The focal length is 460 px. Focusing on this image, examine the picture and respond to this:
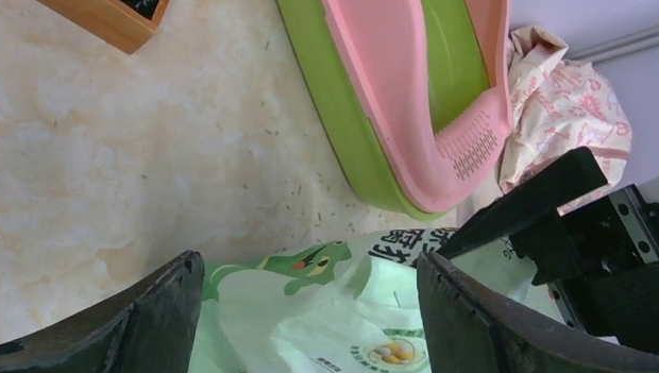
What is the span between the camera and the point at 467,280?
0.117 metres

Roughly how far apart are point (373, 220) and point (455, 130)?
141mm

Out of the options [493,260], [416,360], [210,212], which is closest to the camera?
[416,360]

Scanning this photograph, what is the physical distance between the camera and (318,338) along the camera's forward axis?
0.808ft

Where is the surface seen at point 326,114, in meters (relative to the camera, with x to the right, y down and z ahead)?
(-0.004, -0.076, 0.490)

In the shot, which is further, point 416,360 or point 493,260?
point 493,260

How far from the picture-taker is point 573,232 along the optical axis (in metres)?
0.262

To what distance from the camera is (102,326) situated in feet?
0.272

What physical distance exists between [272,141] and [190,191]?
0.106 meters

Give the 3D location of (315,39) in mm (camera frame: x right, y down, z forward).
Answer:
(-15, -142, 452)

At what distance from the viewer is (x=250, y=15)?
0.459 metres

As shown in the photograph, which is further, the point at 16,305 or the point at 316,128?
the point at 316,128

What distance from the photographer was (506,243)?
278 millimetres

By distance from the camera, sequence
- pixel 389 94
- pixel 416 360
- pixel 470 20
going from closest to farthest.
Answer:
pixel 416 360, pixel 389 94, pixel 470 20

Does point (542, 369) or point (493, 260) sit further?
point (493, 260)

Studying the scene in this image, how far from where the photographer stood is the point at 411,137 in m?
0.438

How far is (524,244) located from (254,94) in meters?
0.285

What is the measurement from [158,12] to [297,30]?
0.167 m

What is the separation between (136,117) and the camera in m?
0.360

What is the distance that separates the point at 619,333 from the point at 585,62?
0.809m

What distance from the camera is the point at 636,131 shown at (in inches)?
34.95

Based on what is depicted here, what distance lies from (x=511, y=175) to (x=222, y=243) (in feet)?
1.840

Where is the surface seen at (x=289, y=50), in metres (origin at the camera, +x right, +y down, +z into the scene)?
(-0.043, -0.144, 0.491)
